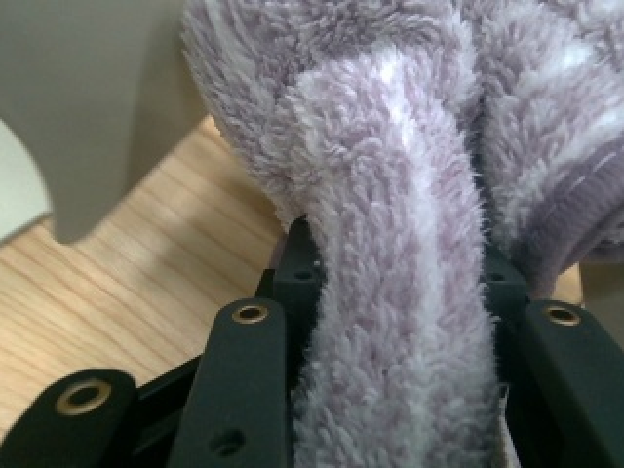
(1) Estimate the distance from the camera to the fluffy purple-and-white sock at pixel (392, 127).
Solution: 8 centimetres
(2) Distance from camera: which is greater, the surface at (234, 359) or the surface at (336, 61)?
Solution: the surface at (336, 61)
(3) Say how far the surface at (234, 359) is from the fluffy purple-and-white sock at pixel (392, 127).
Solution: 5 centimetres
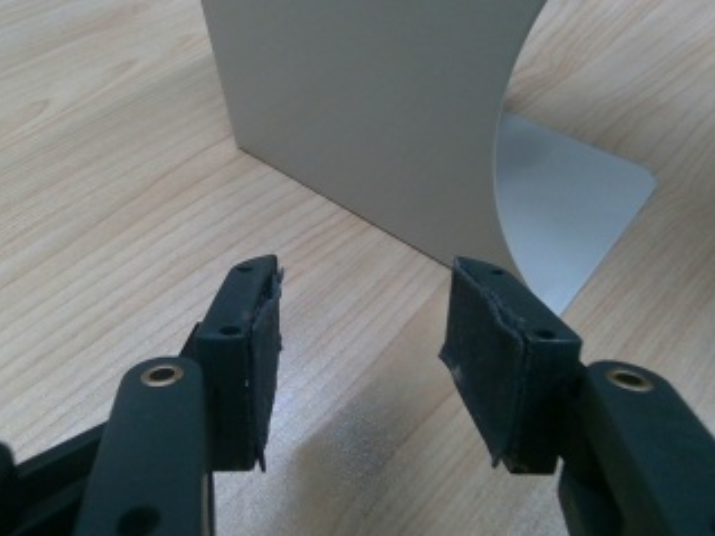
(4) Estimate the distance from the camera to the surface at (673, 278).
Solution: 15 centimetres
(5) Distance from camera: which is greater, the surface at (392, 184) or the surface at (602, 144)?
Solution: the surface at (602, 144)
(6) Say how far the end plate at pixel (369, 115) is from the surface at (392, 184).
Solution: 2 centimetres
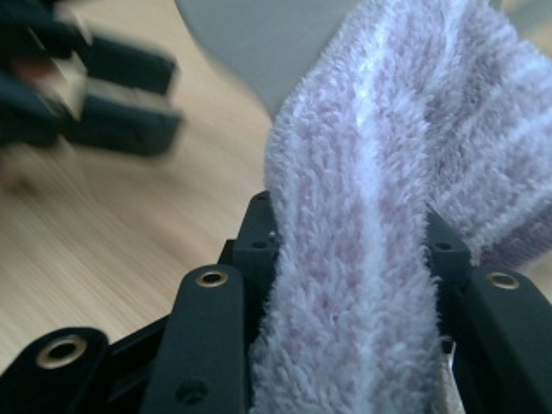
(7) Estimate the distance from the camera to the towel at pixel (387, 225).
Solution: 7 centimetres
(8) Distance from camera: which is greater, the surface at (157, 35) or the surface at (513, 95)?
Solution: the surface at (157, 35)
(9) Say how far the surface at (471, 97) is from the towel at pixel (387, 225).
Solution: 5 centimetres
